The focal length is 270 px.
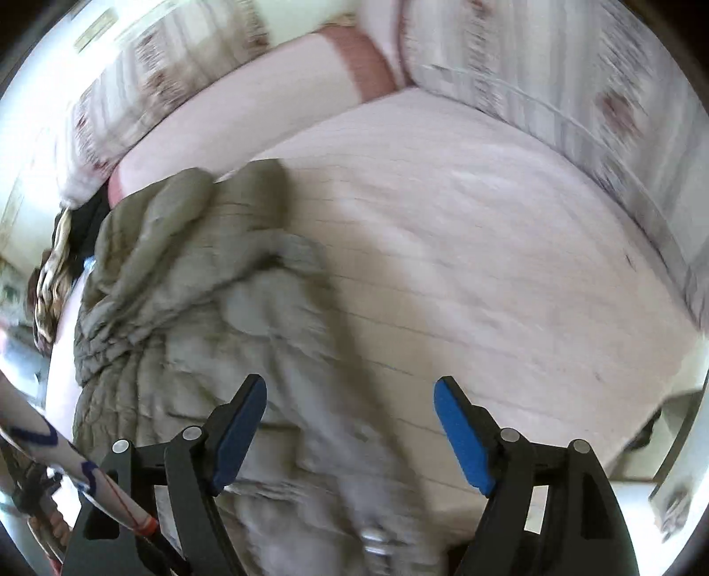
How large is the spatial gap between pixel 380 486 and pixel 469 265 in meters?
0.195

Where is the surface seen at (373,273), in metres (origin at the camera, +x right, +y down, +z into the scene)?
(0.022, -0.031, 0.258)

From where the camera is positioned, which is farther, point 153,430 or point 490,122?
point 490,122

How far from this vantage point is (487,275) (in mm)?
220

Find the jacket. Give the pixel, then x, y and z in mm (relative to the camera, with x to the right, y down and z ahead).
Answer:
(212,310), at (-141, 4, 254)

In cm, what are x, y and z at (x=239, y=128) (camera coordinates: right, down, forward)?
(-24.6, -39.4, 47.3)

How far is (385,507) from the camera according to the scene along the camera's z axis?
0.398 feet

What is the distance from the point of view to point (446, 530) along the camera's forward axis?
0.137 m

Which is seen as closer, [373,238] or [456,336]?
[456,336]

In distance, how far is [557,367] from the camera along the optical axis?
0.165 meters

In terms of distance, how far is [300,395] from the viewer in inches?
7.06

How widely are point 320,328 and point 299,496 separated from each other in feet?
0.376

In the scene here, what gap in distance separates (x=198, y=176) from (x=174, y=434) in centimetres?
33.1

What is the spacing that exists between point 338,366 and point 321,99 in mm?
577

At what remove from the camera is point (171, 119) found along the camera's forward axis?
43.6cm

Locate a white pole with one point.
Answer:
(66, 456)

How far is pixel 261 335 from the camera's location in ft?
0.690

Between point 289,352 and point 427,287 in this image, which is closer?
point 289,352

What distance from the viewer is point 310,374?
0.174m
